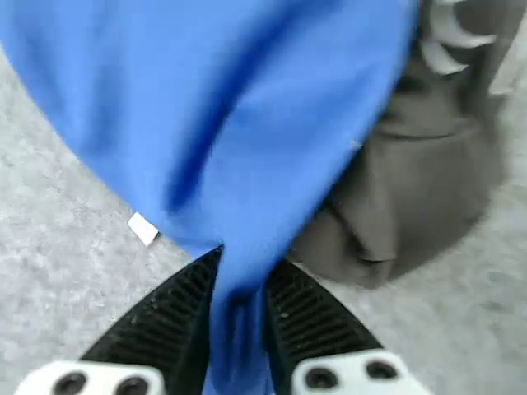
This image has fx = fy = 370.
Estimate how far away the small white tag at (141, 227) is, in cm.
15.7
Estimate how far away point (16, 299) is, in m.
0.171
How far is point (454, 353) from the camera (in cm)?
17.0
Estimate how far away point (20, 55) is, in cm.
13.8
